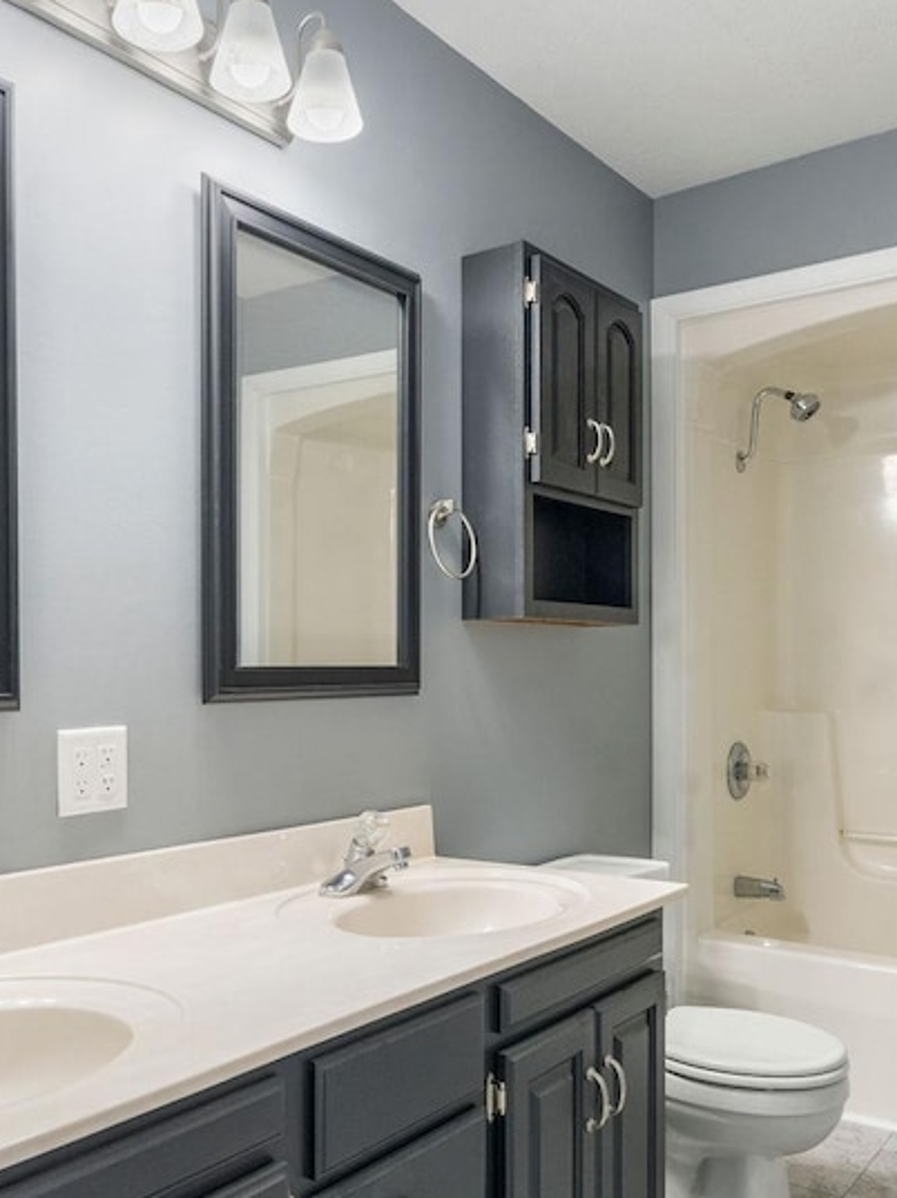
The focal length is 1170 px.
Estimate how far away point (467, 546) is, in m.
2.39
